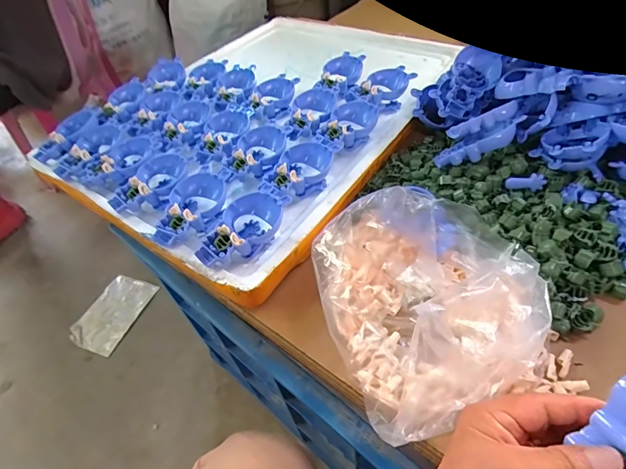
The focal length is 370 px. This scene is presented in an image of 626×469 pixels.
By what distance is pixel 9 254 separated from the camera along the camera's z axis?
3.415ft

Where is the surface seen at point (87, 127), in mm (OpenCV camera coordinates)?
(-311, -147, 504)

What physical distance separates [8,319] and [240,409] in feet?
2.164

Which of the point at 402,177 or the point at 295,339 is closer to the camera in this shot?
the point at 295,339

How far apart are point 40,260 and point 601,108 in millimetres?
1256

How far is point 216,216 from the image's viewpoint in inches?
15.88

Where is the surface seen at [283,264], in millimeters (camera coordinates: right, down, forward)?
(-29, 29, 353)

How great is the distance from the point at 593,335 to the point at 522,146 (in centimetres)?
23.3

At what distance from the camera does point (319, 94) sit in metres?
0.509

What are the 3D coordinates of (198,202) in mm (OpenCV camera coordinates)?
(-132, -37, 425)

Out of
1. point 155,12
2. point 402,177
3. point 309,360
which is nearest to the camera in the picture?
point 309,360

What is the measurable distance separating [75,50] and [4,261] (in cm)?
61.4

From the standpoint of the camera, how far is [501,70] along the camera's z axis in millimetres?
470

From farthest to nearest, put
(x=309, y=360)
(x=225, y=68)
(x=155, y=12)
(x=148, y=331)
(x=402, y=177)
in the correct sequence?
(x=155, y=12), (x=148, y=331), (x=225, y=68), (x=402, y=177), (x=309, y=360)

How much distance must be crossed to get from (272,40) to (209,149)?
349 mm

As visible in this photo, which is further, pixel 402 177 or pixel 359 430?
pixel 402 177

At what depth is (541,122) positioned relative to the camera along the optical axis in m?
0.407

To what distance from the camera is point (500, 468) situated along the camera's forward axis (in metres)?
0.192

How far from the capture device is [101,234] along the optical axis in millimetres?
1030

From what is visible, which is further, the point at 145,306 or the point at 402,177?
the point at 145,306

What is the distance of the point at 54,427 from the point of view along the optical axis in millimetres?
737

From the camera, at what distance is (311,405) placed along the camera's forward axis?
0.324m

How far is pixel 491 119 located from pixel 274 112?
0.284m
